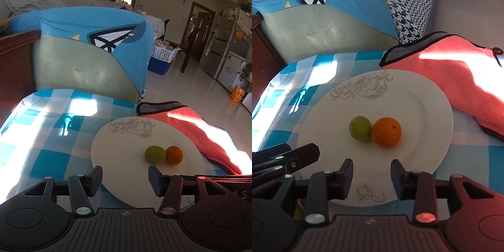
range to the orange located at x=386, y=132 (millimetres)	198
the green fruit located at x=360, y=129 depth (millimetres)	214
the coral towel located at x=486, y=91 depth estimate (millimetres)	190
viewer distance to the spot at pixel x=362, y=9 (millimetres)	290
